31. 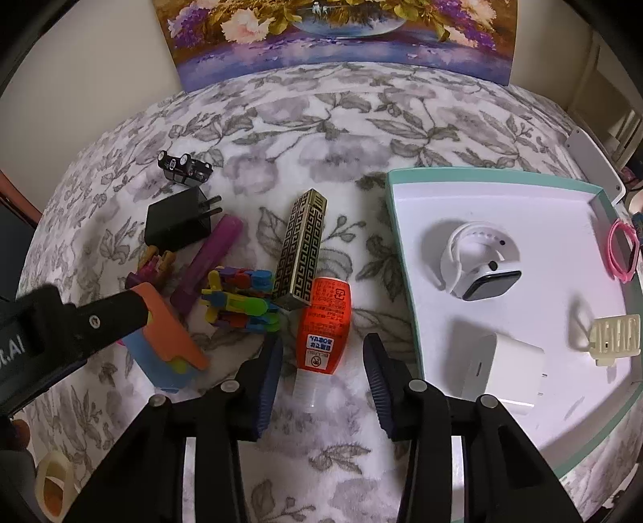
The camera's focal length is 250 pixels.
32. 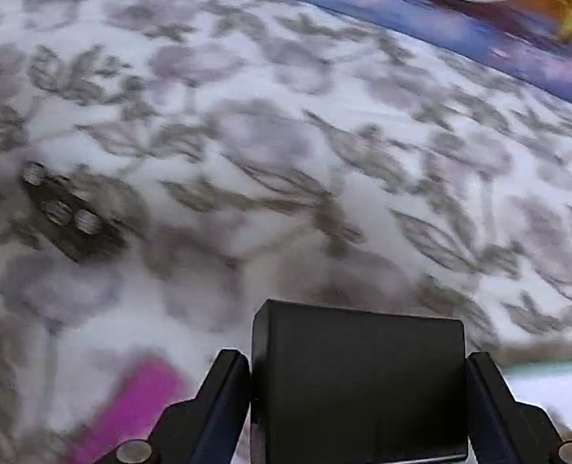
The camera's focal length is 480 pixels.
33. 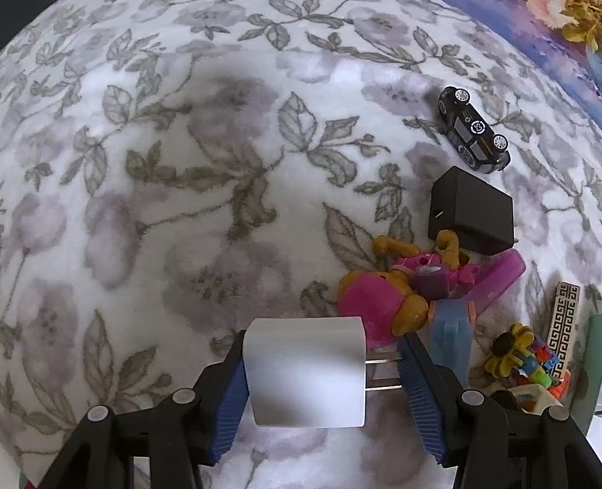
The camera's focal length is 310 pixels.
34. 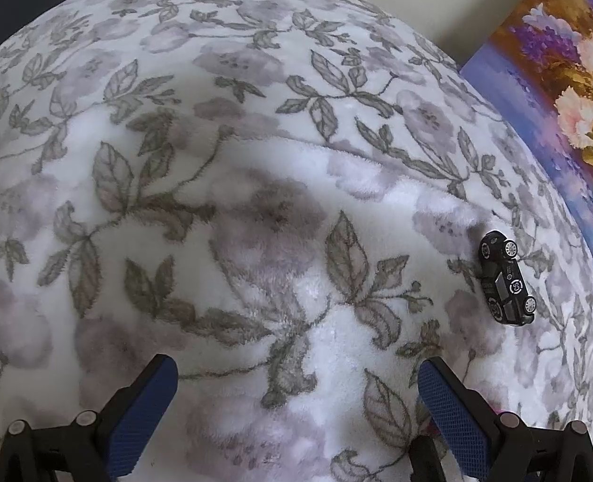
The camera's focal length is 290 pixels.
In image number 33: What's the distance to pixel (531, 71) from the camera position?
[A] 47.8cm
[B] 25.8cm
B
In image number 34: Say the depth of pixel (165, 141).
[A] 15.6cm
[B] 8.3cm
A
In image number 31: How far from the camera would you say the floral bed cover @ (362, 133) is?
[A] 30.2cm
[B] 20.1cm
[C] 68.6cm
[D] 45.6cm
B
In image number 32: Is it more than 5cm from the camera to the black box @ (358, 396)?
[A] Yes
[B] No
A
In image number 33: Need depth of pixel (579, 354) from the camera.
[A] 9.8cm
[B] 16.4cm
B
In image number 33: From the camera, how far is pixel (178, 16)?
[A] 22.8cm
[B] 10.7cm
A
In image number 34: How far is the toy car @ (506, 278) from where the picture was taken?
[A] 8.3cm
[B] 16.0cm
B
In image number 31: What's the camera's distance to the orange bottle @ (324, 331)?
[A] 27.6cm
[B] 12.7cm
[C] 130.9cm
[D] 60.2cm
B
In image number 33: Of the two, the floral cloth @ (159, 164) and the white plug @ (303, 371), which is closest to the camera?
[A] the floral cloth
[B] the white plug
B
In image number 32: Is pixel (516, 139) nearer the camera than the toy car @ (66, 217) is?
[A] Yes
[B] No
B
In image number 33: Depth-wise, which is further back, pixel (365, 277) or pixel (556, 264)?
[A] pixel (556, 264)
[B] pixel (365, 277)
A
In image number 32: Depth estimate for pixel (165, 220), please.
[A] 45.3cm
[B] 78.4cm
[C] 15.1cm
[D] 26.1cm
D
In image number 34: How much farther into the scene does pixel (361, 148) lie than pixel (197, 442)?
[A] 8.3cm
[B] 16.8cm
A
